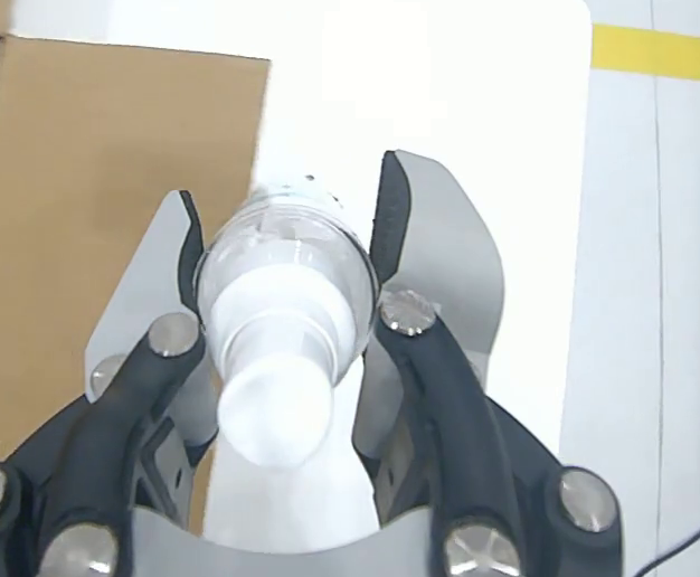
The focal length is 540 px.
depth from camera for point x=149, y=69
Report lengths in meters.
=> About 0.199 meters
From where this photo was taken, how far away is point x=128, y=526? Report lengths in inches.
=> About 2.7 inches
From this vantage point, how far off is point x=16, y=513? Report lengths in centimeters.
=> About 7.2 centimeters
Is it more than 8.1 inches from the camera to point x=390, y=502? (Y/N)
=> N
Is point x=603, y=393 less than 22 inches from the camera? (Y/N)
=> N
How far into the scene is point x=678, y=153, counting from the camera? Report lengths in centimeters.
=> About 109.4 centimeters
